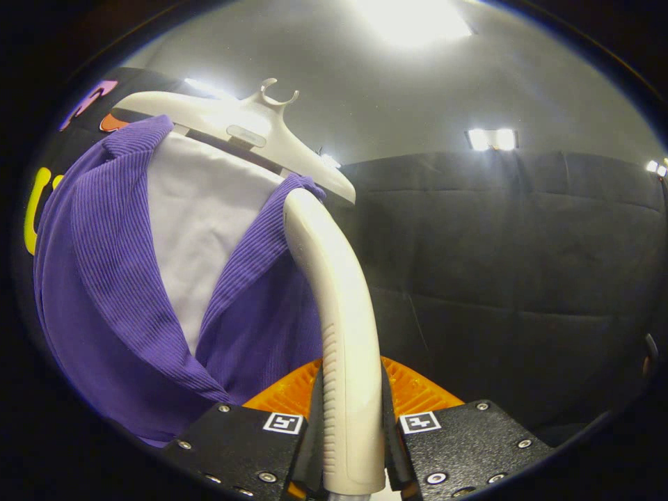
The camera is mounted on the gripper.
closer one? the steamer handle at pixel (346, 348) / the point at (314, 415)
The point at (314, 415) is closest.
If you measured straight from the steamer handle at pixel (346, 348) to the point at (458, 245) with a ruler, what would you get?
Just about 590 mm.
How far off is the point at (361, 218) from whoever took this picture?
Depth: 837 mm.
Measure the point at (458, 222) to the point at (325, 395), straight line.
652 mm or so.
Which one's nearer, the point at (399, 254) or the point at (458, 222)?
That would be the point at (458, 222).
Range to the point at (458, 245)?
Maybe 576 mm.
